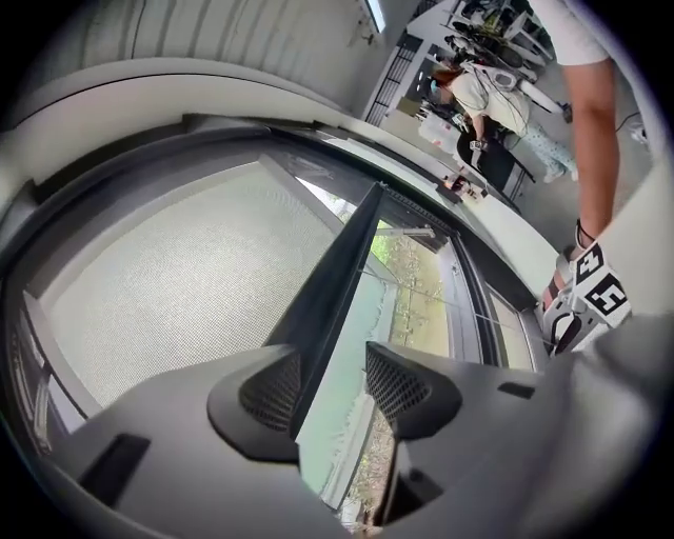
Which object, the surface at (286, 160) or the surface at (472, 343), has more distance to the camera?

It would be the surface at (286, 160).

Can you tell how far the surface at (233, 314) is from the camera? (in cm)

Somewhere near 29 centimeters.

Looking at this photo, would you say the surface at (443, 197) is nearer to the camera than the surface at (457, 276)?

no

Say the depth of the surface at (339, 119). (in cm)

Approximately 218 centimeters.

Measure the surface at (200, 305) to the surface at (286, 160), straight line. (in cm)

55 centimeters or so.

